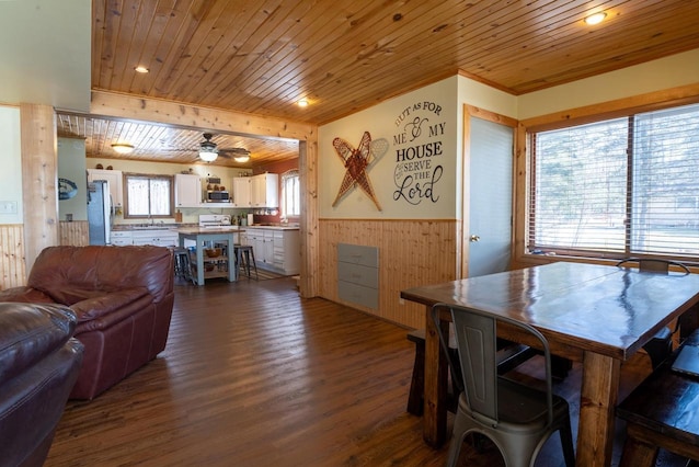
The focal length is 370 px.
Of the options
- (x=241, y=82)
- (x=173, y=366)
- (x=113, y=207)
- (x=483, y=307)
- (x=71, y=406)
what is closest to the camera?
(x=483, y=307)

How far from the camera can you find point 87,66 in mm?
2588

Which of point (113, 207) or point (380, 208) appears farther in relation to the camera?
point (113, 207)

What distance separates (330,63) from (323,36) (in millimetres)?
474

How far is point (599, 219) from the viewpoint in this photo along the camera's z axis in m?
3.43

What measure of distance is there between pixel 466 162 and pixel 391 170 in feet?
2.78

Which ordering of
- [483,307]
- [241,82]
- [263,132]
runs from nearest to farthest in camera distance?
[483,307] < [241,82] < [263,132]

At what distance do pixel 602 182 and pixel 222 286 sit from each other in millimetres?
5321

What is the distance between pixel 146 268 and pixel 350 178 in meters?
2.50

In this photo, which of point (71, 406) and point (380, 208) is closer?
point (71, 406)

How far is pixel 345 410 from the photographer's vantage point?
7.34ft

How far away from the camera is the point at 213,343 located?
3.39 meters

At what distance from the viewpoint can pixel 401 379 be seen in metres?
2.64

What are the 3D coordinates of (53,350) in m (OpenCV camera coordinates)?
(-0.73, 0.29, 0.90)

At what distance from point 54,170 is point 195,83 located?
5.40ft

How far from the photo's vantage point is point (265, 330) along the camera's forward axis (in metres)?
3.76

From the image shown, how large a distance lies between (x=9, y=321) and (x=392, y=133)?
361 cm

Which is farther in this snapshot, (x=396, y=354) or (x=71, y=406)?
(x=396, y=354)

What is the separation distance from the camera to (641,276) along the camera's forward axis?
7.80 feet

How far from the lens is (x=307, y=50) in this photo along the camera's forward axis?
9.44ft

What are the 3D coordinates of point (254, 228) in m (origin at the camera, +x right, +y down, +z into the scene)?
(-2.05, -0.11, 7.99)

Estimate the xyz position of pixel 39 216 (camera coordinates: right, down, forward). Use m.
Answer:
(-3.00, -0.16, 3.58)

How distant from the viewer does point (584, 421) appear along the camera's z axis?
1.30 metres
